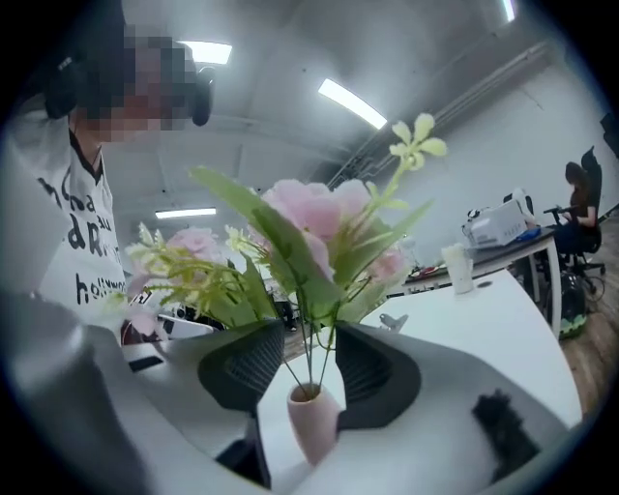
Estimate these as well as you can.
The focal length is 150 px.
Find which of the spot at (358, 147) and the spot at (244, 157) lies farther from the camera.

the spot at (358, 147)

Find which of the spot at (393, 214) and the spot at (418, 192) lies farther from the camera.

the spot at (393, 214)

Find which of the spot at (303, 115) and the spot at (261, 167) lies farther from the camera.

the spot at (261, 167)

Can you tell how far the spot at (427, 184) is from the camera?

approx. 2.28 m

